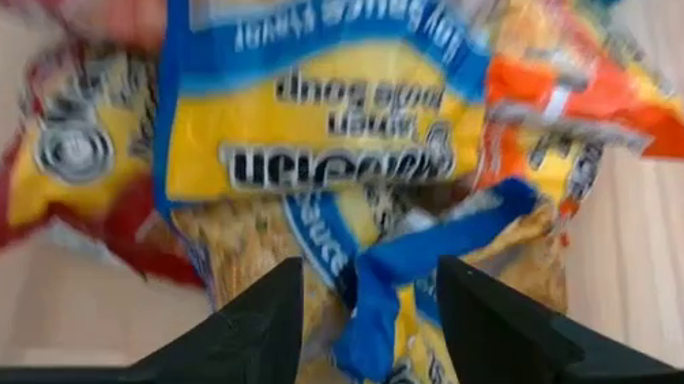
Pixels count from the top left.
**Question:** Report the depth value at the blue-and-yellow packet at (324, 113).
A) 13 cm
B) 6 cm
**Answer:** A)

**Question:** What's the camera's distance to the surface at (183, 125)?
A) 13 cm
B) 6 cm
**Answer:** A)

**Question:** Please tell me the depth of the surface at (498, 123) as seen from the camera.
A) 5 cm
B) 40 cm
C) 20 cm
D) 10 cm
**Answer:** C)

**Question:** Depth of the surface at (289, 217) from the viewer?
A) 7 cm
B) 15 cm
C) 29 cm
**Answer:** B)

**Question:** need distance the surface at (173, 79) to the blue-and-yellow packet at (324, 113)
A) 3 cm
B) 5 cm
**Answer:** B)

